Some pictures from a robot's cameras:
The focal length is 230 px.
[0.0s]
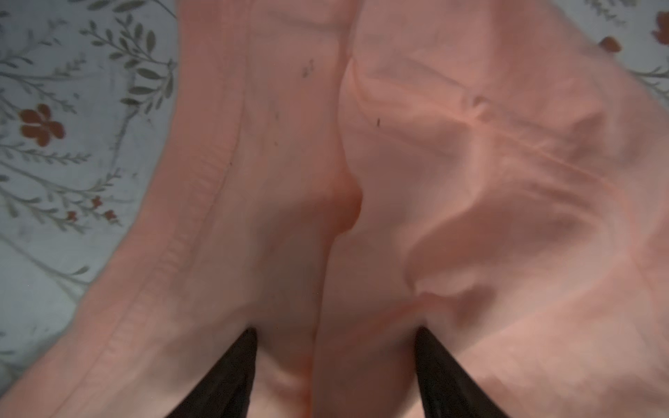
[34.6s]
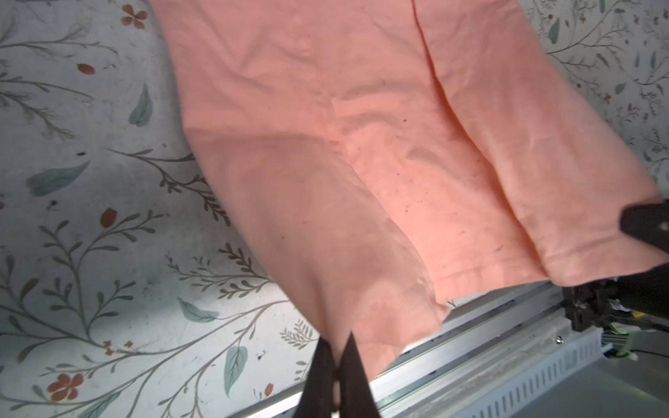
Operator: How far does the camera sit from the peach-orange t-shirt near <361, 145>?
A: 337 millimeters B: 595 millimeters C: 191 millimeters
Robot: C
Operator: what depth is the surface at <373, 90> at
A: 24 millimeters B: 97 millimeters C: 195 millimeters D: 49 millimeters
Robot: C
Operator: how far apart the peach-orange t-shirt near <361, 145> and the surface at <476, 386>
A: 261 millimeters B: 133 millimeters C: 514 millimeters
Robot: A
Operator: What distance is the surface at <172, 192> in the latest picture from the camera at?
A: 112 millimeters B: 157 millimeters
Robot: B
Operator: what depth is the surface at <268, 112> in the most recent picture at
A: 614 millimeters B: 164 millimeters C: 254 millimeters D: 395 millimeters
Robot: B
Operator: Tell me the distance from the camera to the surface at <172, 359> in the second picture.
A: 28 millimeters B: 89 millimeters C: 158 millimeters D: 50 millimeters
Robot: C
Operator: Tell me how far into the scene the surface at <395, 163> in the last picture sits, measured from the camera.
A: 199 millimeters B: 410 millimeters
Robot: A
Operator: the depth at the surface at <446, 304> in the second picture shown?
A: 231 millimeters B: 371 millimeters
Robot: A
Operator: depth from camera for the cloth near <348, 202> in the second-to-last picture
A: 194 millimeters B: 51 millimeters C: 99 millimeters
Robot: C
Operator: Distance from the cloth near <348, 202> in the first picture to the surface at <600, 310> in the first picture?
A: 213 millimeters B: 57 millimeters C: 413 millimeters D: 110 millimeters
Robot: D
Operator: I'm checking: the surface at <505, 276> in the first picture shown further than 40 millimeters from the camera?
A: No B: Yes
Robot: B
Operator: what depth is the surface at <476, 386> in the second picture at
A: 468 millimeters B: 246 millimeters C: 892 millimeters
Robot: B
